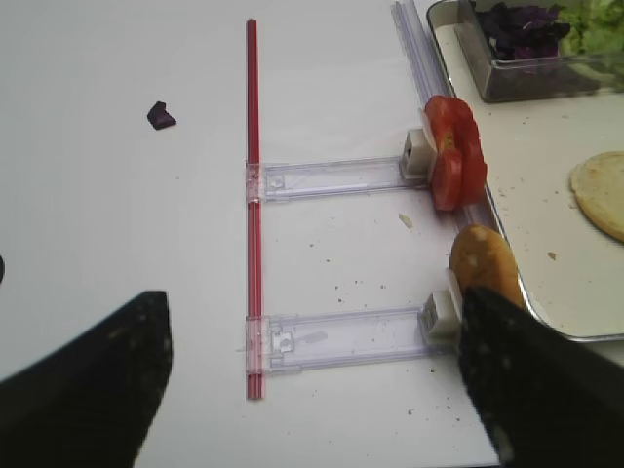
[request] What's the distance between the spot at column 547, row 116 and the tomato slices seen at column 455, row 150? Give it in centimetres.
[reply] About 14.5 cm
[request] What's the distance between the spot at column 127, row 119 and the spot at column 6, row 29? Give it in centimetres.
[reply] About 22.1 cm
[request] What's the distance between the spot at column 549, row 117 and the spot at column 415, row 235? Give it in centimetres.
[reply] About 17.9 cm
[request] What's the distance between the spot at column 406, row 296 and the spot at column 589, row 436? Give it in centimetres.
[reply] About 28.1 cm
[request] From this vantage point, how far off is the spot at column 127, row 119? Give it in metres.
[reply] About 0.454 m
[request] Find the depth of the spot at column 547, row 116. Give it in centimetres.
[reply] About 43.6 cm
